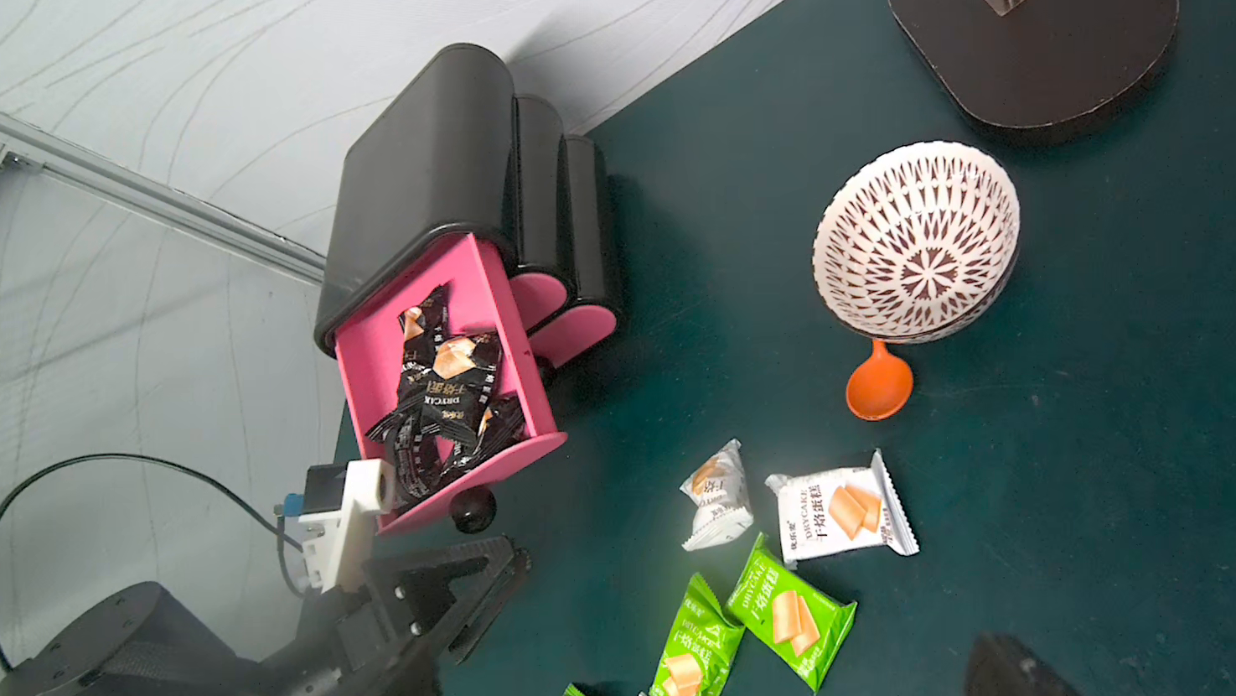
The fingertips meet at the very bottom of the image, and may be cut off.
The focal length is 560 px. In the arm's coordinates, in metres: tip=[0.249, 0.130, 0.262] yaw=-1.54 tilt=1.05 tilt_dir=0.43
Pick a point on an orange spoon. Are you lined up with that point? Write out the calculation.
Orange spoon: pixel (882, 380)
Going straight down, the gripper lands at: (975, 669)
Offset right in the picture ≈ -0.021 m
Offset up in the picture ≈ 0.153 m
Picture right, in the arm's axes = (cos(yaw), sin(yaw)) = (cos(-1.54), sin(-1.54)) = (0.031, -1.000)
Picture up, in the arm's axes = (-sin(yaw), cos(yaw)) = (1.000, 0.031)
Move = offset right · picture right + offset up · picture up = -0.021 · (0.031, -1.000) + 0.153 · (1.000, 0.031) = (0.152, 0.026) m
New position = tip + move = (0.249, 0.130) + (0.152, 0.026) = (0.401, 0.156) m
Length of the move = √(0.152² + 0.026²) = 0.154 m
Lined up (within 0.02 m)? 0.154 ≥ 0.02, so no
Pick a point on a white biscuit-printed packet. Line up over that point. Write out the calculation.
White biscuit-printed packet: pixel (843, 512)
Going straight down, the gripper lands at: (975, 669)
Offset right in the picture ≈ -0.055 m
Offset up in the picture ≈ 0.078 m
Picture right, in the arm's axes = (cos(yaw), sin(yaw)) = (cos(-1.54), sin(-1.54)) = (0.031, -1.000)
Picture up, in the arm's axes = (-sin(yaw), cos(yaw)) = (1.000, 0.031)
Move = offset right · picture right + offset up · picture up = -0.055 · (0.031, -1.000) + 0.078 · (1.000, 0.031) = (0.076, 0.057) m
New position = tip + move = (0.249, 0.130) + (0.076, 0.057) = (0.325, 0.187) m
Length of the move = √(0.076² + 0.057²) = 0.095 m
Lined up already (within 0.02 m)? 0.095 ≥ 0.02, so no
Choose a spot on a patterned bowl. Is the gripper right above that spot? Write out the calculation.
Patterned bowl: pixel (916, 247)
Going straight down, the gripper lands at: (975, 669)
Offset right in the picture ≈ 0.015 m (measured in the arm's xy plane; from this camera angle, the point appears left of the landing spot)
Offset up in the picture ≈ 0.225 m
Picture right, in the arm's axes = (cos(yaw), sin(yaw)) = (cos(-1.54), sin(-1.54)) = (0.031, -1.000)
Picture up, in the arm's axes = (-sin(yaw), cos(yaw)) = (1.000, 0.031)
Move = offset right · picture right + offset up · picture up = 0.015 · (0.031, -1.000) + 0.225 · (1.000, 0.031) = (0.225, -0.008) m
New position = tip + move = (0.249, 0.130) + (0.225, -0.008) = (0.474, 0.122) m
Length of the move = √(0.225² + (-0.008)²) = 0.225 m
Lined up (within 0.02 m)? 0.225 ≥ 0.02, so no
